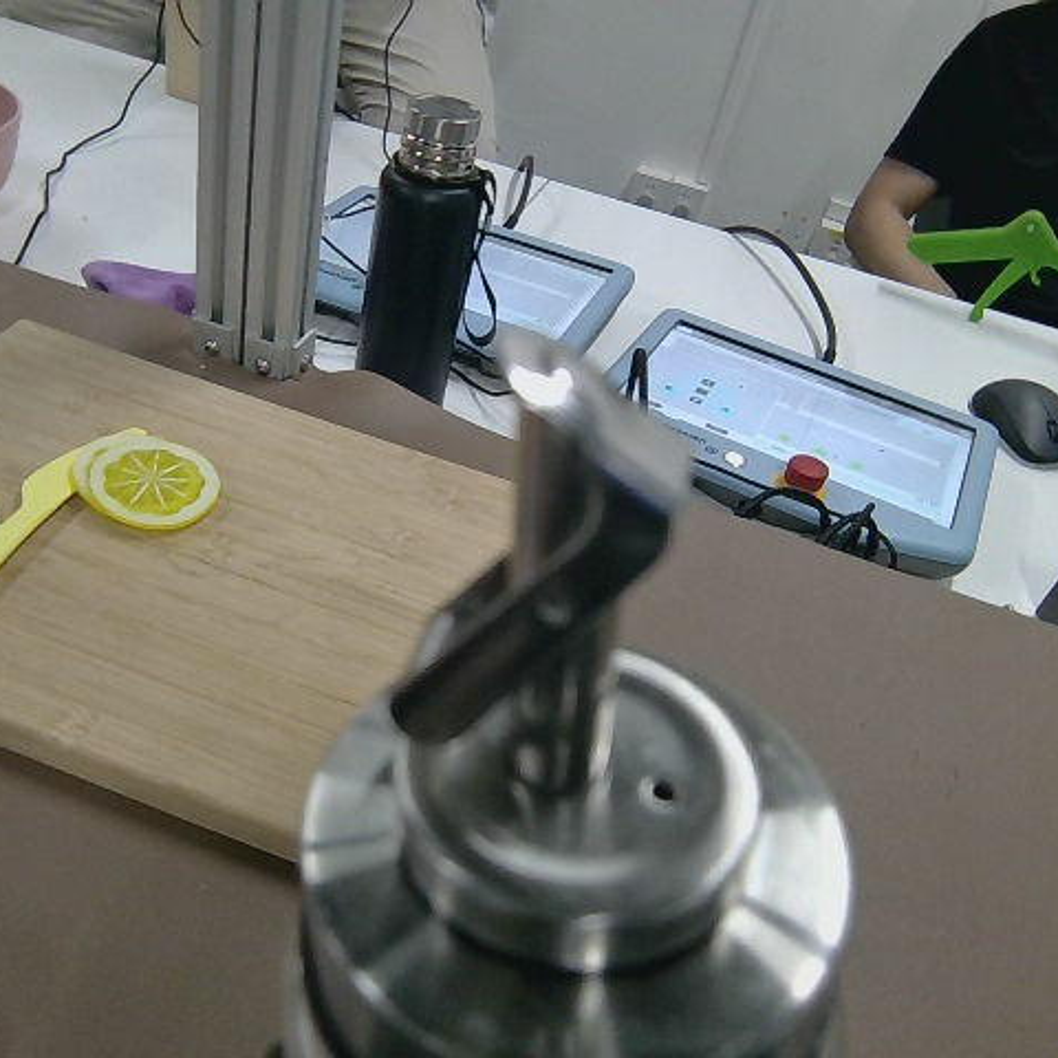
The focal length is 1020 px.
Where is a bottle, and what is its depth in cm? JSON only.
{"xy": [430, 181], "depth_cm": 65.1}
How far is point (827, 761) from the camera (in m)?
0.440
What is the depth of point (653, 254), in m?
1.073
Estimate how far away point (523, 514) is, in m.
0.145
